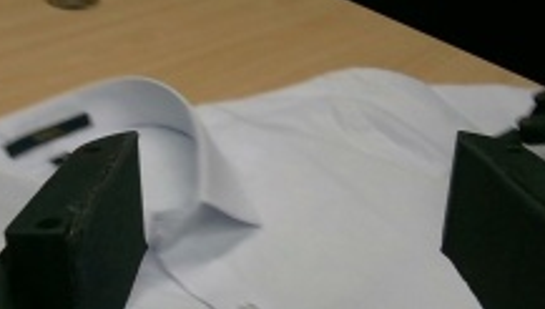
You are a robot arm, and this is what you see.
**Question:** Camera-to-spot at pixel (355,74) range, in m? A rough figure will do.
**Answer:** 0.45

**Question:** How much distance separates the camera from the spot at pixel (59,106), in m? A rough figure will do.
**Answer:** 0.33

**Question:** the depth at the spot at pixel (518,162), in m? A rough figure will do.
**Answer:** 0.09

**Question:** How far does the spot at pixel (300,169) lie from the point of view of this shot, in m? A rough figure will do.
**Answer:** 0.35

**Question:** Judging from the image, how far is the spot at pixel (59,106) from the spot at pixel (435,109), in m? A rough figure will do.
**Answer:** 0.28

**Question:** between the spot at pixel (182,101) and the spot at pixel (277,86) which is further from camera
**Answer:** spot at pixel (277,86)

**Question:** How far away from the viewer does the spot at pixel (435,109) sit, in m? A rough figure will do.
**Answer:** 0.43

